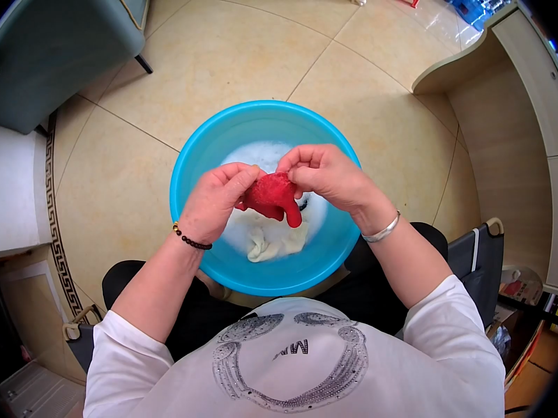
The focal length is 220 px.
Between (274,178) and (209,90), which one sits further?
(209,90)

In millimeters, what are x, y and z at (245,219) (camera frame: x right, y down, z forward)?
(-76, 24, 492)

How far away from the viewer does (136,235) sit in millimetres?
673

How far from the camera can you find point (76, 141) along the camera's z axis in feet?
2.10

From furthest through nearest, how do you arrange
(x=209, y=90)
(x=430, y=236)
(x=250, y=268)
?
(x=209, y=90) > (x=250, y=268) > (x=430, y=236)

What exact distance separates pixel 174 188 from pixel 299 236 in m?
0.29

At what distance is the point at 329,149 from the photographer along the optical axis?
247 millimetres

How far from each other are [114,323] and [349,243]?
0.41 meters

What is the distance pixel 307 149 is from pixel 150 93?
0.81 m

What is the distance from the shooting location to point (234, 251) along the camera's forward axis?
458mm

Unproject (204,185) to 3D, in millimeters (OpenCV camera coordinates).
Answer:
(-86, -27, 238)

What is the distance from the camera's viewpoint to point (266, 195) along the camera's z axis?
0.876 ft

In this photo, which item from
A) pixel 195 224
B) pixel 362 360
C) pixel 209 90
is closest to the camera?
pixel 362 360

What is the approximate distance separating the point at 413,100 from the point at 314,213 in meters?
0.80

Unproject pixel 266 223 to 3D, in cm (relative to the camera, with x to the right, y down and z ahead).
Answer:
(-2.9, 3.3, 49.0)

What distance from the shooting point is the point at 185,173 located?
0.37m

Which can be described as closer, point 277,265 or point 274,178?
point 274,178

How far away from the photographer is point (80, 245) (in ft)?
2.03

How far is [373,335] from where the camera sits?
0.687 feet

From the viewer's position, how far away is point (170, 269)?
222 millimetres

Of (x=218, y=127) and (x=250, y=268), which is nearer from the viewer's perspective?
(x=218, y=127)

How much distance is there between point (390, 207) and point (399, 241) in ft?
0.14

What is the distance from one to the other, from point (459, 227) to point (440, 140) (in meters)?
0.46
